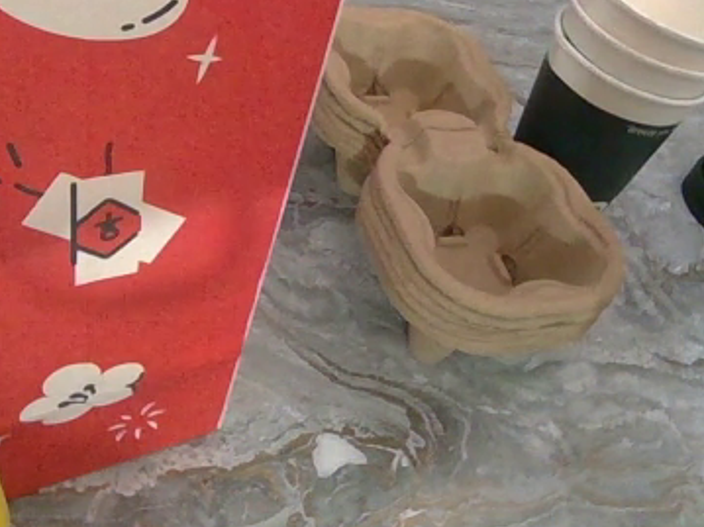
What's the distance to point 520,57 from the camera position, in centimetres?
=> It's roughly 57.5 centimetres from the lens.
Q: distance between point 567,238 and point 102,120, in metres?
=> ~0.237 metres
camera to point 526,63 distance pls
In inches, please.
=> 22.5 inches from the camera.
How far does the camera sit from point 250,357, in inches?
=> Approximately 13.2 inches.
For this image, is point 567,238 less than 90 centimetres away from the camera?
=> Yes
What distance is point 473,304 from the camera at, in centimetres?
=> Depth: 29.3 centimetres.
